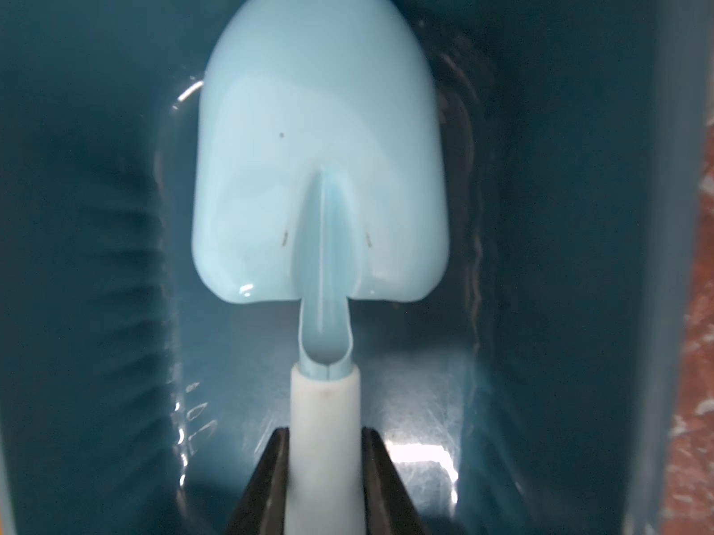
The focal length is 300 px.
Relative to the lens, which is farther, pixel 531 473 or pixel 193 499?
pixel 193 499

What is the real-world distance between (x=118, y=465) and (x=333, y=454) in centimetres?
10.1

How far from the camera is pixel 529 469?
10.3 centimetres

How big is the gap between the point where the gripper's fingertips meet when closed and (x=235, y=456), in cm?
7.6

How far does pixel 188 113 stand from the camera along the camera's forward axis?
0.399 ft

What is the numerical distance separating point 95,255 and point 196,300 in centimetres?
4.3

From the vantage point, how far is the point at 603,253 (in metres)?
0.07

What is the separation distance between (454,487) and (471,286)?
0.255 ft

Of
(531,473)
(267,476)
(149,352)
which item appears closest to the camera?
(267,476)

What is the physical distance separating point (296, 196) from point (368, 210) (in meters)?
0.02

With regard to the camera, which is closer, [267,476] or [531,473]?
[267,476]

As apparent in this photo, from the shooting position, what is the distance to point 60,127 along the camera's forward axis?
91mm

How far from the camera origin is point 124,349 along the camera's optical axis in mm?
113

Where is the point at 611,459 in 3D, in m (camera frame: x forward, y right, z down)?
(0.068, 0.052, 0.037)

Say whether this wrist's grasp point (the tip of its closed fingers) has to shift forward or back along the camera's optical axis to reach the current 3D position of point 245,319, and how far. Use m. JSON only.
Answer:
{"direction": "forward", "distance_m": 0.038}

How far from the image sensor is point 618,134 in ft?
0.20

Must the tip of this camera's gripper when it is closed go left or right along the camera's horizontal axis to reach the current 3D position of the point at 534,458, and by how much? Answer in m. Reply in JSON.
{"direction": "right", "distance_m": 0.065}

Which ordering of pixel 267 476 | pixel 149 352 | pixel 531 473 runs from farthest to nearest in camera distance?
pixel 149 352 → pixel 531 473 → pixel 267 476

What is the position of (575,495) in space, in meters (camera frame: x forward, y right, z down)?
(0.081, 0.054, 0.053)

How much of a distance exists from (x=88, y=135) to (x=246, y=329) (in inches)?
3.62

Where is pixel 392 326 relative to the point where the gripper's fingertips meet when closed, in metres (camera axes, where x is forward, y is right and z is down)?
(0.029, 0.024, -0.029)

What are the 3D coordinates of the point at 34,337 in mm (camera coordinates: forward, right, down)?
(85, -103, 21)

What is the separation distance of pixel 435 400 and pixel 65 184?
0.16m

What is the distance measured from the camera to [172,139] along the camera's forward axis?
0.12 m

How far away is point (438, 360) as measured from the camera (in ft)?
0.40

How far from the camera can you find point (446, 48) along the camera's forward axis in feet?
0.35
